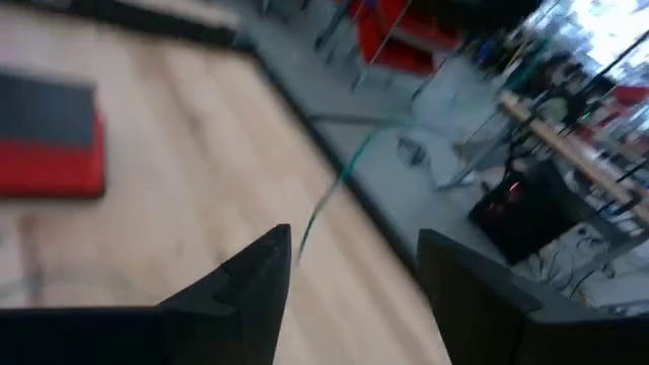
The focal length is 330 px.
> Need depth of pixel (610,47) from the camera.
~3.22 metres
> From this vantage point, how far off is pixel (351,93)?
~2.92 metres
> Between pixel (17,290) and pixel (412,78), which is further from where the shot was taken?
pixel (412,78)
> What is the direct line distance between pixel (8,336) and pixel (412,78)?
~4.13 metres
